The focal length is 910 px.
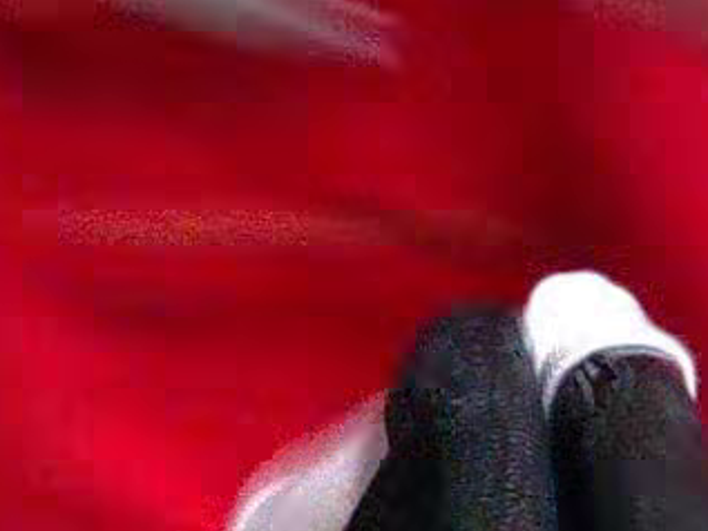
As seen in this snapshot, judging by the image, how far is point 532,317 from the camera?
0.086 metres

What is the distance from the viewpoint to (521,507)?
2.41 inches

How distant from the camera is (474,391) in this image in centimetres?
6.9

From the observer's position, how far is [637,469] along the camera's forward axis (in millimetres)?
63

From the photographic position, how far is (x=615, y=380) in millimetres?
72

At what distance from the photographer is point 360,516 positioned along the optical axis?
0.225 feet
